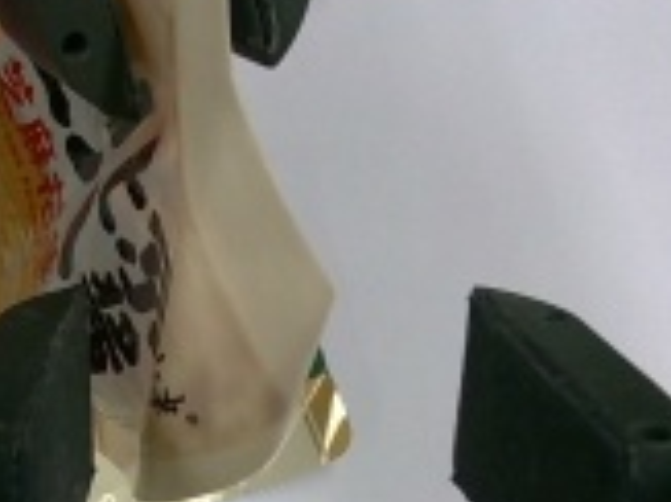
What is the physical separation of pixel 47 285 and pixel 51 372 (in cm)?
6.6

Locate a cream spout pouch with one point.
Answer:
(158, 281)

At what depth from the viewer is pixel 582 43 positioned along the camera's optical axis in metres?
0.413

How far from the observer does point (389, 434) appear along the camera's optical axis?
0.314 m

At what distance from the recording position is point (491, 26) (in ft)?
1.296

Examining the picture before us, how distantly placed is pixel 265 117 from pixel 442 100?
0.256 ft

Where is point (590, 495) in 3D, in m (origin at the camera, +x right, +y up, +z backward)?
(0.020, -0.020, -0.075)

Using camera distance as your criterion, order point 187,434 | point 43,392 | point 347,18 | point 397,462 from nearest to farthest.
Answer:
1. point 43,392
2. point 187,434
3. point 397,462
4. point 347,18

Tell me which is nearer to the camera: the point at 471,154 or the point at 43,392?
the point at 43,392

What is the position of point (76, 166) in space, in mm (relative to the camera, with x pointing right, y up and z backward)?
(-38, 12, -126)

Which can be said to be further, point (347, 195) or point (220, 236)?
point (347, 195)

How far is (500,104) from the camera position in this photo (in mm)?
383

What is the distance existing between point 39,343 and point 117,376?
1.75 inches

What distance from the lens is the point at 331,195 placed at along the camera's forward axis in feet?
1.102

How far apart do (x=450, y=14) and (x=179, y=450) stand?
321mm

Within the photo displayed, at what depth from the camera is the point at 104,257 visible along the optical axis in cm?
12.2

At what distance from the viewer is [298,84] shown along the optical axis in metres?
0.346

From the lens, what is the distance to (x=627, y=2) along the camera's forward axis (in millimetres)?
433
